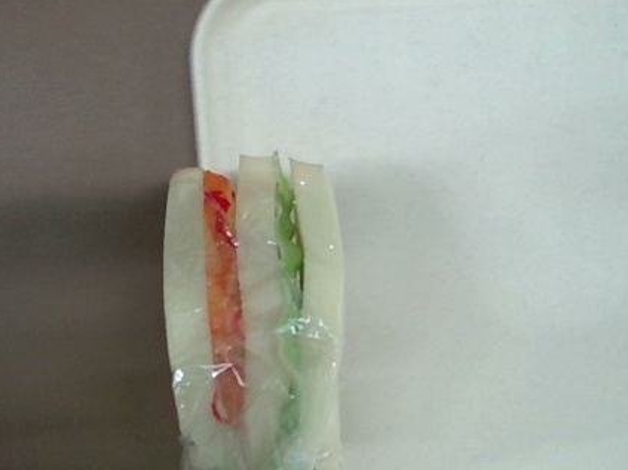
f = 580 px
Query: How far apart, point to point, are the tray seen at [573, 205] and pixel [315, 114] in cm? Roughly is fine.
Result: 12cm
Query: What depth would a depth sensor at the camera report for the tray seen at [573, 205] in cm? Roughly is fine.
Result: 24cm
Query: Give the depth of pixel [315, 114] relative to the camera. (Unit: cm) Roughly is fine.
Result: 23cm
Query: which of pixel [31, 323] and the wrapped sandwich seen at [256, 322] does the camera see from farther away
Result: pixel [31, 323]
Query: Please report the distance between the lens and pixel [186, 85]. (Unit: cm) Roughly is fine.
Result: 23cm
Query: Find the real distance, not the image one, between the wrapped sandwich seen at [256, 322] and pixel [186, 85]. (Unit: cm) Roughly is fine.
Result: 13cm
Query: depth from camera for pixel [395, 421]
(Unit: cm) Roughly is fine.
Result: 25cm
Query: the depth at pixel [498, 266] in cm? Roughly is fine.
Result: 24cm
